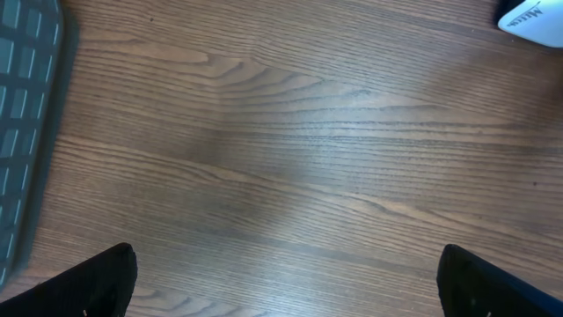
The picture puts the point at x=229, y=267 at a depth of 0.341 meters.
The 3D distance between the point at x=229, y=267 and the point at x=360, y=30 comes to 0.313 meters.
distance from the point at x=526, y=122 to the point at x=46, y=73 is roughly 0.520 meters
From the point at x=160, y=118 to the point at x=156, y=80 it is 0.043 meters.
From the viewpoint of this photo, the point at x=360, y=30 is 0.320 meters away.
